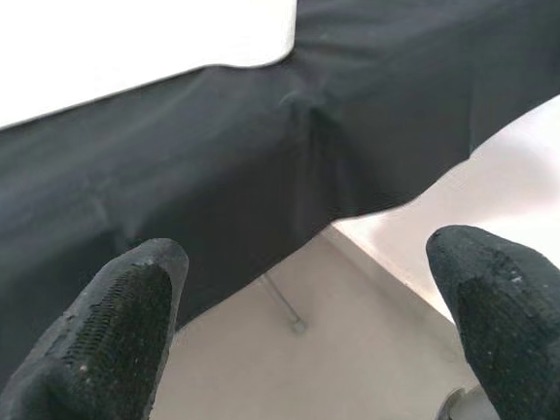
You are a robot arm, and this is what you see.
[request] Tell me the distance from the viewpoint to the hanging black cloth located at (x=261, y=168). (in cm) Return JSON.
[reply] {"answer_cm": 24.5}
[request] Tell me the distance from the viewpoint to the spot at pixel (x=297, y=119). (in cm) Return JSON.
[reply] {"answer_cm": 24.7}
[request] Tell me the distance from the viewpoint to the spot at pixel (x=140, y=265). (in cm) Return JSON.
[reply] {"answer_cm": 7.9}
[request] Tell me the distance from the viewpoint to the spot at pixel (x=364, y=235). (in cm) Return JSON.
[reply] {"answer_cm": 92.2}
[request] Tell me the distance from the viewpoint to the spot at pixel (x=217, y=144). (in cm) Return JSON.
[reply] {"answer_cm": 23.2}
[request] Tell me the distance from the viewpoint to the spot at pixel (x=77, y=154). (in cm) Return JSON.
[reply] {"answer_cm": 22.0}
